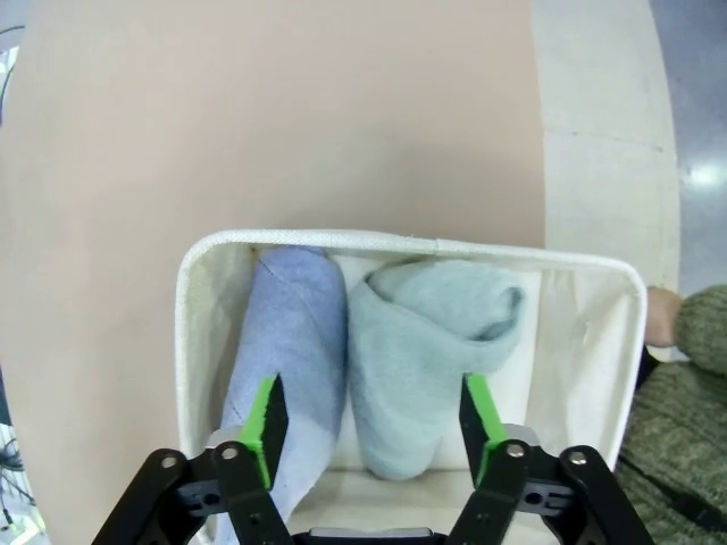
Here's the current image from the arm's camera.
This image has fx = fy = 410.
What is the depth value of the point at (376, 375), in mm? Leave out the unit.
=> 285
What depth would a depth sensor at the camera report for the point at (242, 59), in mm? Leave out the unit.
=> 330
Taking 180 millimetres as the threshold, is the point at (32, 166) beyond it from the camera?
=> yes
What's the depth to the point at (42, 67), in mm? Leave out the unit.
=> 320
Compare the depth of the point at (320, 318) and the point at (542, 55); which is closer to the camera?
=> point at (320, 318)
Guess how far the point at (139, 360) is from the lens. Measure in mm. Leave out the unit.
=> 349
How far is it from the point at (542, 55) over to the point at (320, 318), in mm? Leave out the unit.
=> 1358
